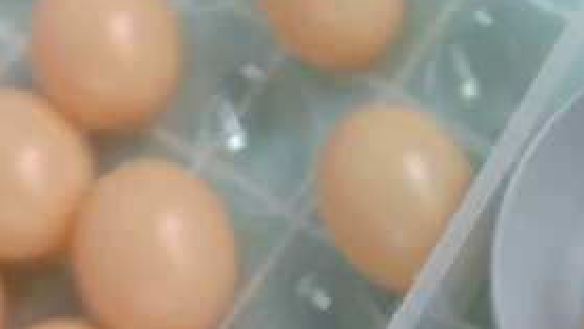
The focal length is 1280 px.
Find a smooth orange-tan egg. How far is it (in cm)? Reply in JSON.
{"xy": [397, 176], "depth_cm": 33.1}
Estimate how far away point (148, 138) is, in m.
0.395
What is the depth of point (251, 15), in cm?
40.6
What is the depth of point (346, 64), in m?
0.372
